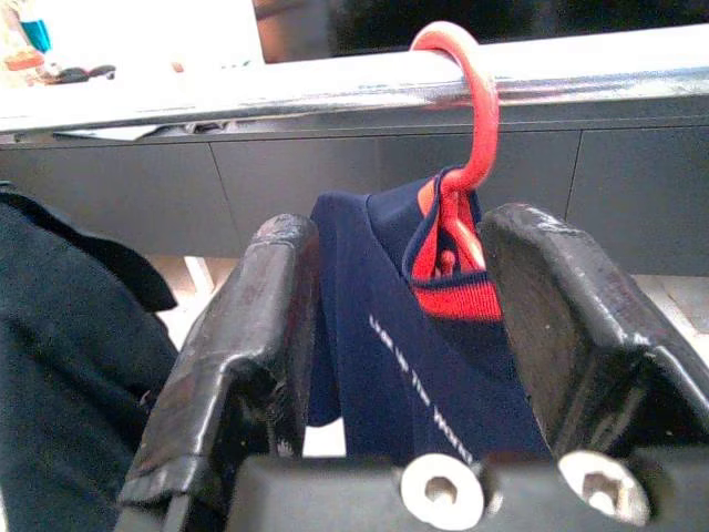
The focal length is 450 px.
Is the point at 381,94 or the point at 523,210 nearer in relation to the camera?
the point at 523,210

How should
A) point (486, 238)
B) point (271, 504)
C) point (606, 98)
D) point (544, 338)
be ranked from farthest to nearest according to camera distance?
point (606, 98) → point (486, 238) → point (544, 338) → point (271, 504)

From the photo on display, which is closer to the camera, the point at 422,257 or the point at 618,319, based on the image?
the point at 618,319

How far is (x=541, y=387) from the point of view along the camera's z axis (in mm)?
77

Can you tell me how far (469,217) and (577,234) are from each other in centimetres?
7.6

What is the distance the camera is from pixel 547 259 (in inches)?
2.75

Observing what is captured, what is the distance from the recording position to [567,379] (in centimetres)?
6.6

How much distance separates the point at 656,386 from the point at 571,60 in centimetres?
9.8

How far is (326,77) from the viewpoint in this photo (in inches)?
5.46

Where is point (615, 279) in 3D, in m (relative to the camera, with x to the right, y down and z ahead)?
(0.038, 0.003, 0.065)

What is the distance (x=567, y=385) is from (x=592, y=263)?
1.9 centimetres

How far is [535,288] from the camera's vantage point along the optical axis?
7.4cm

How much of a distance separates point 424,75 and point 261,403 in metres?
0.11

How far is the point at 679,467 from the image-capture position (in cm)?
5.4

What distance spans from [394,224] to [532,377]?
9.3cm

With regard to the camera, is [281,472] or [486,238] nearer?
[281,472]

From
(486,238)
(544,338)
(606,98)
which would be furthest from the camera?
(606,98)

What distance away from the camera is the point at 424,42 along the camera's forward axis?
0.456 feet

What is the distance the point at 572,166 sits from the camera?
0.76m

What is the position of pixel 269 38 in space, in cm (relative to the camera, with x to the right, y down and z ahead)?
(-19.4, -50.9, 101.3)

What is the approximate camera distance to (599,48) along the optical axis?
0.12 metres

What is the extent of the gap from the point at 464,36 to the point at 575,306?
0.333 feet

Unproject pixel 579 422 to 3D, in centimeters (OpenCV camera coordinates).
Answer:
(3.4, 2.4, 6.6)
